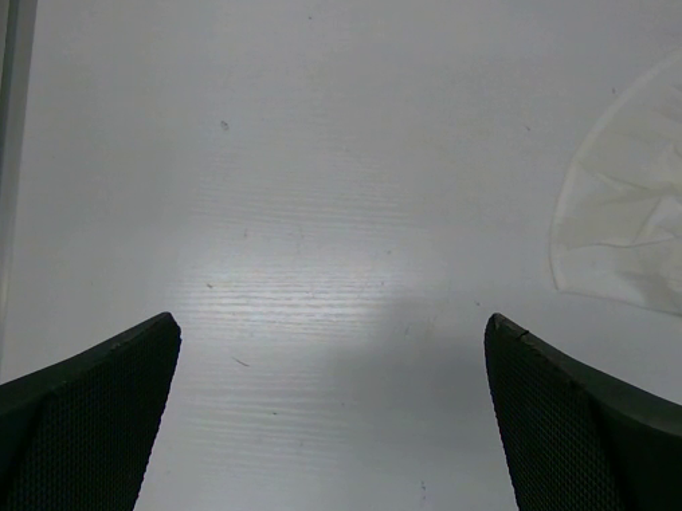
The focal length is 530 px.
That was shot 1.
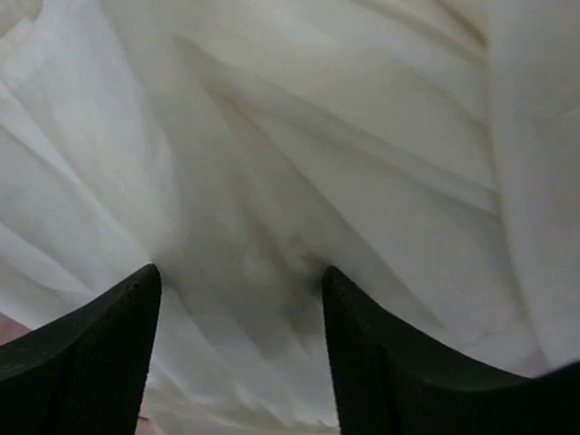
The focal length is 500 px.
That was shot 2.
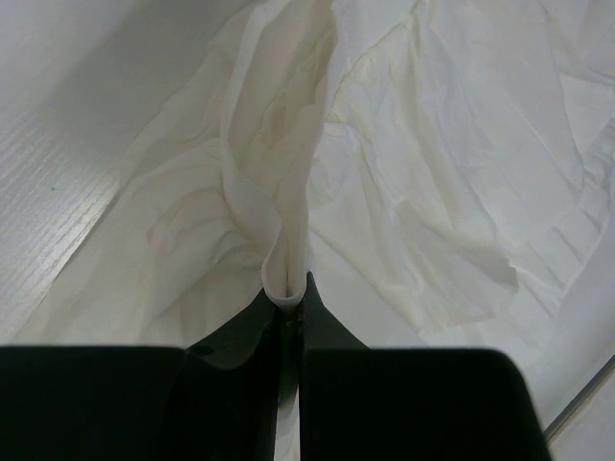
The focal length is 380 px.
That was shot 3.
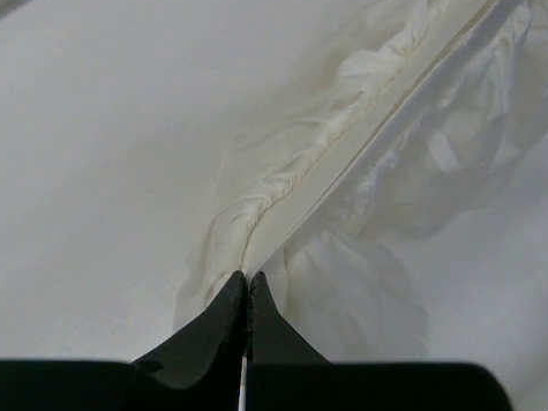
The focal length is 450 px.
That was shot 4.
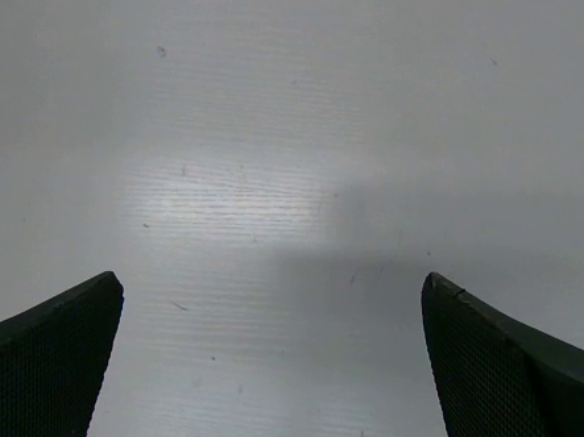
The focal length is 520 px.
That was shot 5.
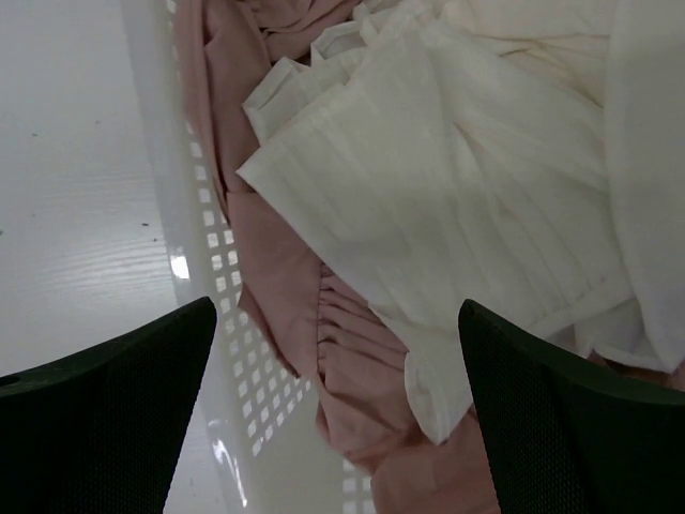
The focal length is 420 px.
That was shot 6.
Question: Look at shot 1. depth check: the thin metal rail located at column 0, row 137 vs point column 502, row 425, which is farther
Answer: The thin metal rail located at column 0, row 137.

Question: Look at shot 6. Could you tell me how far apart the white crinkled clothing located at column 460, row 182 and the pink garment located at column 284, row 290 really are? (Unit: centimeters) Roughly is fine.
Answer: 10 centimeters.

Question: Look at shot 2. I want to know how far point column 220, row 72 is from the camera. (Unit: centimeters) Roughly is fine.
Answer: 13 centimeters.

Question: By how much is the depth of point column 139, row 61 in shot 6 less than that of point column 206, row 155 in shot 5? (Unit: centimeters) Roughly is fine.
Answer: 17 centimeters.

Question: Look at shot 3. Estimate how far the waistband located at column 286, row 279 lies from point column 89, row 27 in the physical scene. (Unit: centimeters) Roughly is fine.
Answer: 14 centimeters.

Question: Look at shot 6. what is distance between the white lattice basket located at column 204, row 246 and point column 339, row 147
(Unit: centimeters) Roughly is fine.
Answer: 8 centimeters.

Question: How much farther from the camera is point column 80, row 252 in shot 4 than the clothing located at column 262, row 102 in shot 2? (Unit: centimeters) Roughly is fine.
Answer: 32 centimeters.

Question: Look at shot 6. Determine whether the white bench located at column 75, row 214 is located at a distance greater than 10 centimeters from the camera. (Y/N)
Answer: Y.

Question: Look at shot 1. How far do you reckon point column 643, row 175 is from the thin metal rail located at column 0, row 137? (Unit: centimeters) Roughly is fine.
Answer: 47 centimeters.

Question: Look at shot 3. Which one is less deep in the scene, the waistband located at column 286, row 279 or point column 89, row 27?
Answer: The waistband located at column 286, row 279.

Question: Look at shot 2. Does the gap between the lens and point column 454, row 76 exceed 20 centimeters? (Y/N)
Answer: N.

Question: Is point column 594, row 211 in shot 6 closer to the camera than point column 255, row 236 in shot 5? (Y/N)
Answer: Y.

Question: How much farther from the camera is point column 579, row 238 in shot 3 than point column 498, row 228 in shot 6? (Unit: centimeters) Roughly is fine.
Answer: 11 centimeters.

